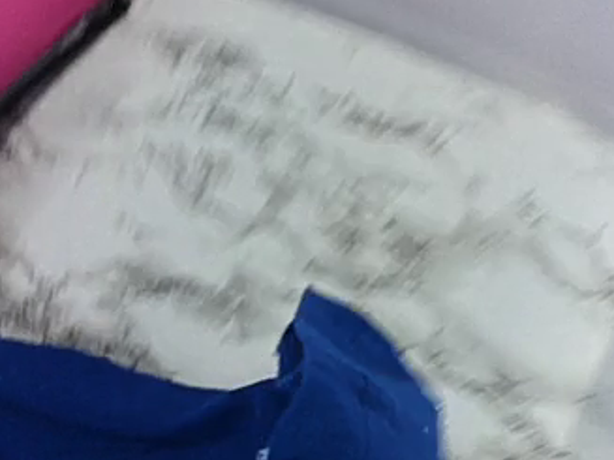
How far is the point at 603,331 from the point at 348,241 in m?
0.178

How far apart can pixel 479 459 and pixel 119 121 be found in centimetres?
35.8

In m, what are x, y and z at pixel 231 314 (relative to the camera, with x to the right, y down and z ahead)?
(-0.047, 0.053, 0.403)

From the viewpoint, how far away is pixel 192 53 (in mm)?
522

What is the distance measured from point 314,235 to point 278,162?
66mm

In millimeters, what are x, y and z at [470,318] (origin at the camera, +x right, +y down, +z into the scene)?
(102, 55, 394)

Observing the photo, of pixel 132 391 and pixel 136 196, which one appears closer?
pixel 132 391

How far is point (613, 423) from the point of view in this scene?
13.84 inches

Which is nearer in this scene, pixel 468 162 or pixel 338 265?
pixel 338 265

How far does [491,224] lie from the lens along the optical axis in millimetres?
427

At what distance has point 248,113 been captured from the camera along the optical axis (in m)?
0.485

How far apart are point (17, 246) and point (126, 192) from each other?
90 mm

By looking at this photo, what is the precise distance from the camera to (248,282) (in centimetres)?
41.4

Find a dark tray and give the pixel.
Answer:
(25, 96)

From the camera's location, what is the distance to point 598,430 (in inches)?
13.81

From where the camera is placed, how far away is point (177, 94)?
19.66 inches

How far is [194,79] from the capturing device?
507 mm
